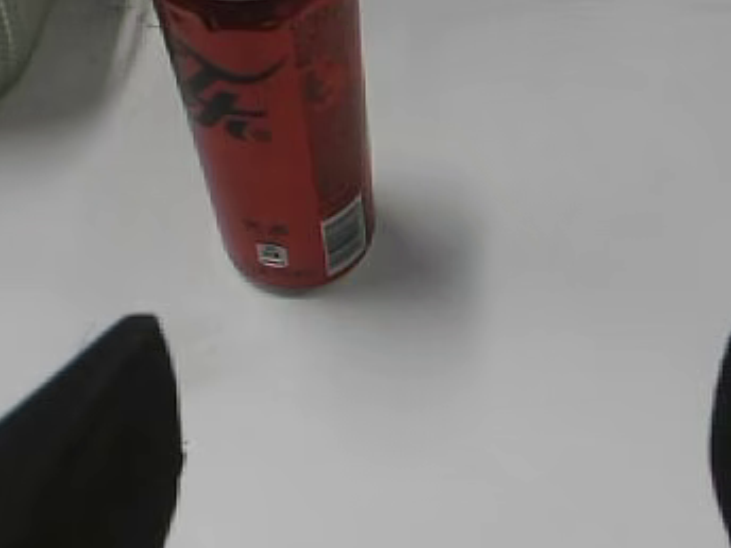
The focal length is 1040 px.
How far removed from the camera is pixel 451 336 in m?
0.36

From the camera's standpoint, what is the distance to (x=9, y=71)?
1.379ft

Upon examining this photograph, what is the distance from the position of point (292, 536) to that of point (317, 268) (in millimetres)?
87

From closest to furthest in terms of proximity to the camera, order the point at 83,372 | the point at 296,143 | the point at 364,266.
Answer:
1. the point at 83,372
2. the point at 296,143
3. the point at 364,266

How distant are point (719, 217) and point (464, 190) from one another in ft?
0.31

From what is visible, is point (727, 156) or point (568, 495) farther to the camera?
point (727, 156)

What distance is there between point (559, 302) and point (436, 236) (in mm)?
52

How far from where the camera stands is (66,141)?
420 millimetres

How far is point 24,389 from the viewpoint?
361 millimetres

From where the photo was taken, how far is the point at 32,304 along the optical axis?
37.8cm

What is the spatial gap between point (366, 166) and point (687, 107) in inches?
5.85

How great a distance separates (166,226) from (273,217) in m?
0.07

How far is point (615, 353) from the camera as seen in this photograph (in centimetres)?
35.0

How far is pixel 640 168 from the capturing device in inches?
15.45

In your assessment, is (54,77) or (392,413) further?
(54,77)

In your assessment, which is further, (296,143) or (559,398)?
(559,398)

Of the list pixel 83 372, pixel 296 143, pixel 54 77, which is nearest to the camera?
pixel 83 372

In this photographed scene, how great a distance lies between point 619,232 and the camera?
0.38 meters

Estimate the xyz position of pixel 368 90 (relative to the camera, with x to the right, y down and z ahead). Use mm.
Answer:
(1, -75, 425)

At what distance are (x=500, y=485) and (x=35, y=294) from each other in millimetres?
176

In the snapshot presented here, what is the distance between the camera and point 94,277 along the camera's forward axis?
383 millimetres

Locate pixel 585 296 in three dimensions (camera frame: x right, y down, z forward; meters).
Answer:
(0.077, 0.008, 0.364)

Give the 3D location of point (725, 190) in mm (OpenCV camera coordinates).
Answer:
(136, -31, 384)
